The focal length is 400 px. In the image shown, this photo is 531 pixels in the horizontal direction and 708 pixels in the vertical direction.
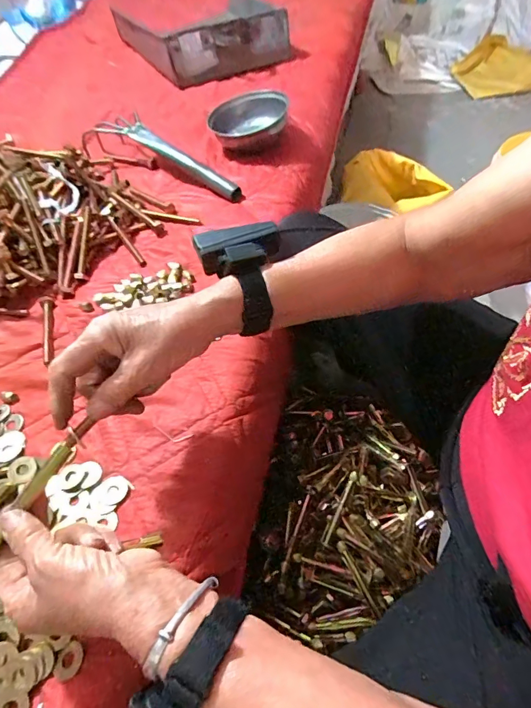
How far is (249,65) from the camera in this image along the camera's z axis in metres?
0.98

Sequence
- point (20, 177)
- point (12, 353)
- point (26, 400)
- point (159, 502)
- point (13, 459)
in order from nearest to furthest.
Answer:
point (159, 502)
point (13, 459)
point (26, 400)
point (12, 353)
point (20, 177)

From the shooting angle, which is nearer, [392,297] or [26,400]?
[392,297]

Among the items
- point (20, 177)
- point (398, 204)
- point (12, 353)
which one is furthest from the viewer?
point (398, 204)

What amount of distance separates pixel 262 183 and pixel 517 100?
1.85 meters

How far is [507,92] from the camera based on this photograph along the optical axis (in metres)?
1.81

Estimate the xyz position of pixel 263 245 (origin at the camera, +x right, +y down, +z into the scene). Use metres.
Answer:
(0.001, -0.088, 0.345)

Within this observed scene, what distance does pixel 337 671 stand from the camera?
0.23 meters

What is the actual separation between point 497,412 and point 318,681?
0.711ft

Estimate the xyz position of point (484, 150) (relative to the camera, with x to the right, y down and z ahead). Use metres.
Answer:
(1.030, -0.938, 1.847)

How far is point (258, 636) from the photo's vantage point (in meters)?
0.25

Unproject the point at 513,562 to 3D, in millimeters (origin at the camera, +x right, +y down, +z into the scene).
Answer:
(164, 138, 242)

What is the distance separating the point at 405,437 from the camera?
0.67 metres

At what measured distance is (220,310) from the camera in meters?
0.33

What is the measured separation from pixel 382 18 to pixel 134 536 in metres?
2.67

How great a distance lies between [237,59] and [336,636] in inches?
43.70

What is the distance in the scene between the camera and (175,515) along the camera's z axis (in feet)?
1.19

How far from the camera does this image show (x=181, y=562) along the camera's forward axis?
0.34 m

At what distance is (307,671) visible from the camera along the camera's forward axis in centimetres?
23.1

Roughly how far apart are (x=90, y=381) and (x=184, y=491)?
129 millimetres

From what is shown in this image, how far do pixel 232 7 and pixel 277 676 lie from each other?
1.43 m

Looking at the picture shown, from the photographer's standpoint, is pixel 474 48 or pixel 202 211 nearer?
pixel 202 211

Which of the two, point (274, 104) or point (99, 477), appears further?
point (274, 104)
